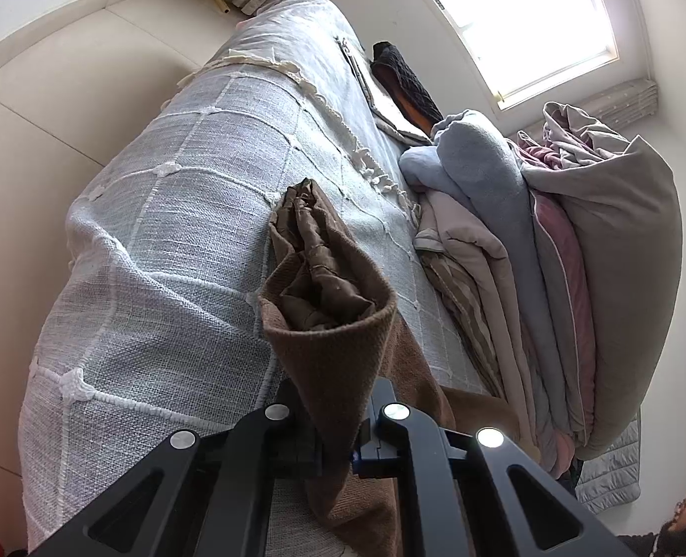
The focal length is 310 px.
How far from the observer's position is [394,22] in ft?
4.60

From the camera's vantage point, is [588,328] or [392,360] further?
[588,328]

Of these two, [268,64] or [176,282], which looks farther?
[268,64]

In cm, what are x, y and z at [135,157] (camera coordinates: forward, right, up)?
(15.1, -12.9, 7.6)

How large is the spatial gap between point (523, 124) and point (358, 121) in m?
2.46

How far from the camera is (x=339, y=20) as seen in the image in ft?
2.08

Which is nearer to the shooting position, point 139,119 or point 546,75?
point 139,119

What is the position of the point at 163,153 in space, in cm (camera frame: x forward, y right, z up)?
(15.3, -10.8, 7.6)

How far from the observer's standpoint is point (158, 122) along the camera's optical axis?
17.4cm

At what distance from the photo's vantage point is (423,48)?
1541 mm

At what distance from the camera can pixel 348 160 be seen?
12.69 inches

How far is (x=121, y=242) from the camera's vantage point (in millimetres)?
112

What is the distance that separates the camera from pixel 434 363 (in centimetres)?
32.1

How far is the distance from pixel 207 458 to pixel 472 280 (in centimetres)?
39.8

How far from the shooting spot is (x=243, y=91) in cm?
21.6

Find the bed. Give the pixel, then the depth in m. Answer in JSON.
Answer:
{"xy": [174, 229], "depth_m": 0.128}

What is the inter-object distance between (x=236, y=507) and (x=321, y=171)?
249 millimetres

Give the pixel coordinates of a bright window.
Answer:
(518, 15)

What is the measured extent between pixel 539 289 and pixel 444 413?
310mm
